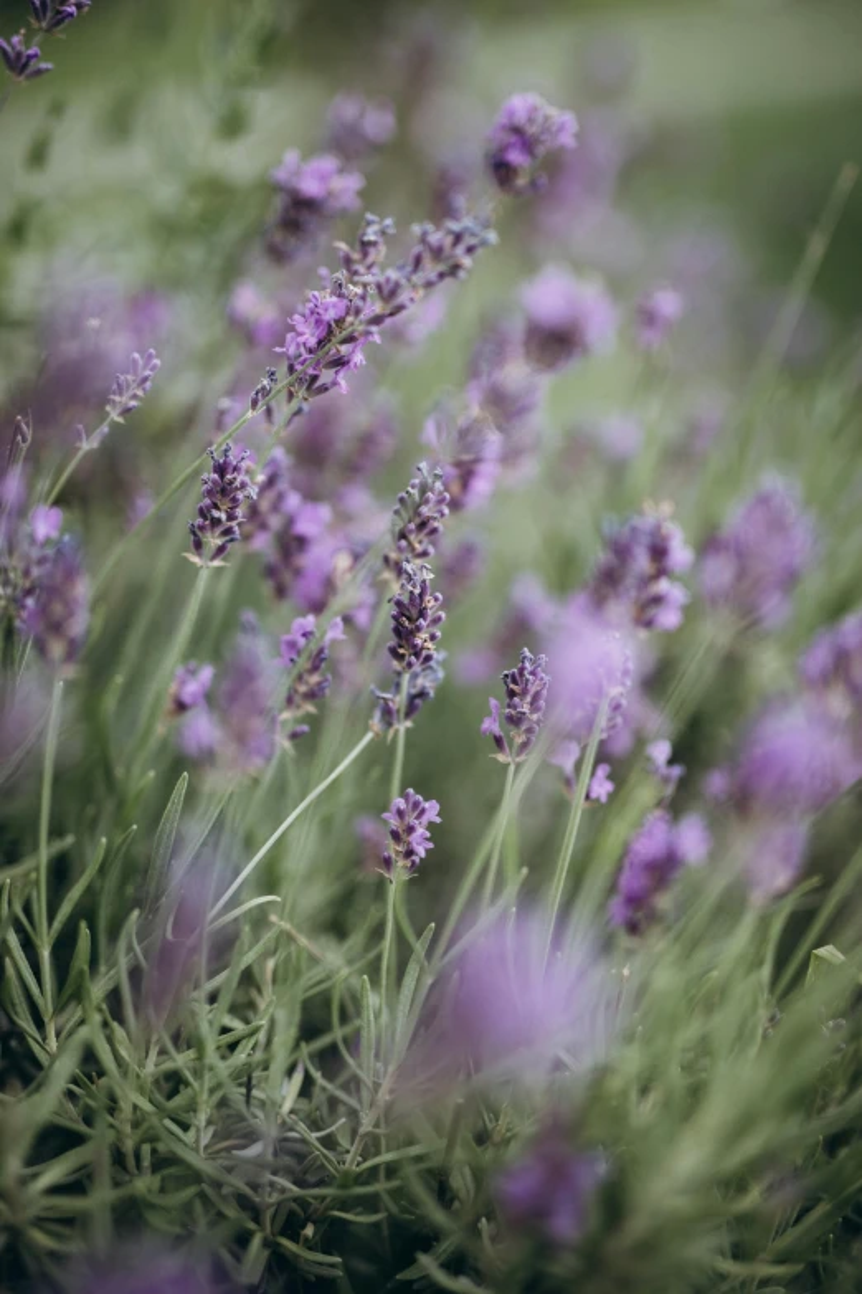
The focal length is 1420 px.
Input: Is distance camera to the thin stem at (43, 865) smaller than 4 in?
Output: Nope
Input: Which is the closer of the two, the clump of lavender at (412, 648) or the fuzzy purple bloom at (760, 556)? Answer in a sentence.
Output: The clump of lavender is closer to the camera.
Input: Which object, the spot at (227, 252) or the spot at (208, 868), has more distance to the camera? Tell me briefly.
Output: Farther: the spot at (227, 252)
Input: How far is it from the clump of lavender at (412, 648) over to the thin stem at (43, 865)? Use inches. Answer in a sentence.
Output: I get 3.3 in.
Input: Need the farther of the spot at (208, 253) and the spot at (307, 351) from the camera. Answer in a sentence.
Output: My answer is the spot at (208, 253).
Input: Could you work out the distance between the spot at (307, 351) and the fuzzy purple bloom at (760, 556)? Use inches. Answer in a sentence.
Output: It's about 5.6 in.
